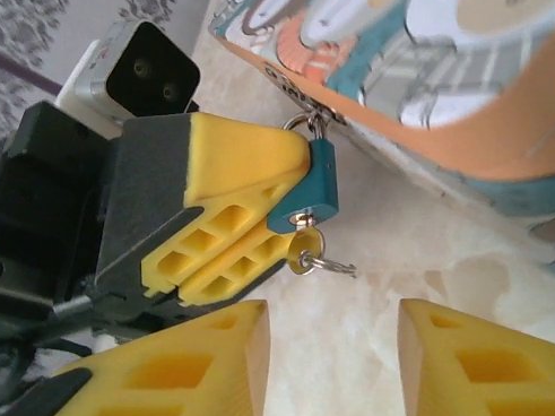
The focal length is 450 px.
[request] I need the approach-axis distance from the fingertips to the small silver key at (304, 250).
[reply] Estimated 4.1 centimeters.
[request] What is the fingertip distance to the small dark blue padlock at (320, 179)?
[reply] Looks like 5.1 centimeters.
